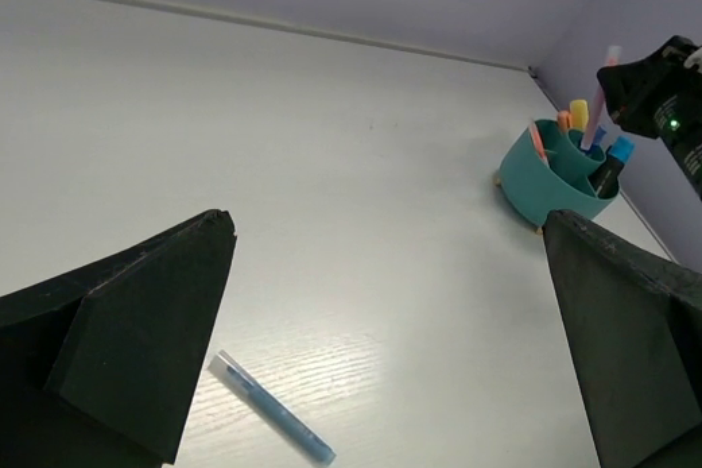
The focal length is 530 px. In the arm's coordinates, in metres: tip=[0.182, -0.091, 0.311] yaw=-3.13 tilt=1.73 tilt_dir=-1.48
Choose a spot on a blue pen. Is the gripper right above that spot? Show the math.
Blue pen: at (225, 368)
Spot straight below the gripper: below the picture
Gap right in the picture ≈ -0.001 m
Gap up in the picture ≈ 0.099 m
Picture right, in the arm's axes = (cos(yaw), sin(yaw)) = (cos(-3.13), sin(-3.13)) = (-1.000, -0.012)
Picture up, in the arm's axes = (-sin(yaw), cos(yaw)) = (0.012, -1.000)
Move = gap right × picture right + gap up × picture up = -0.001 × (-1.000, -0.012) + 0.099 × (0.012, -1.000) = (0.002, -0.099) m
New position = tip + move = (0.182, -0.091) + (0.002, -0.099) = (0.184, -0.190) m
Distance to move = √(0.002² + (-0.099)²) = 0.099 m
Lined up (within 0.02 m)? 0.099 ≥ 0.02, so no
